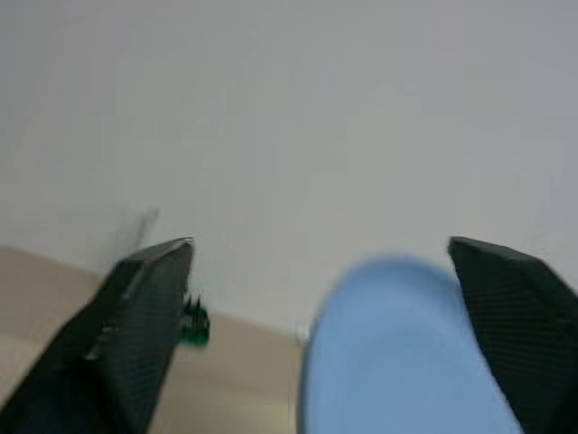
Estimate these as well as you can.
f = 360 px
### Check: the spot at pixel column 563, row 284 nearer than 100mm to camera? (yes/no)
Yes.

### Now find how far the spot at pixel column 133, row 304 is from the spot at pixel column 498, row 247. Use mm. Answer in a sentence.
The 3D distance between the spot at pixel column 498, row 247 and the spot at pixel column 133, row 304 comes to 80mm.

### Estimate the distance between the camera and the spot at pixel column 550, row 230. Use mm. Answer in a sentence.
The camera sees the spot at pixel column 550, row 230 at a depth of 838mm.

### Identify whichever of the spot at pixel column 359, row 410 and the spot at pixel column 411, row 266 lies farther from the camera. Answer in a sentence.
Of the spot at pixel column 359, row 410 and the spot at pixel column 411, row 266, the camera is farther from the spot at pixel column 411, row 266.

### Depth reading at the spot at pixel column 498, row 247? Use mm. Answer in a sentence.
In camera coordinates, the spot at pixel column 498, row 247 has a depth of 84mm.

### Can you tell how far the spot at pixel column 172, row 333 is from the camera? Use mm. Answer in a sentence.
The spot at pixel column 172, row 333 lies at roughly 84mm from the camera.

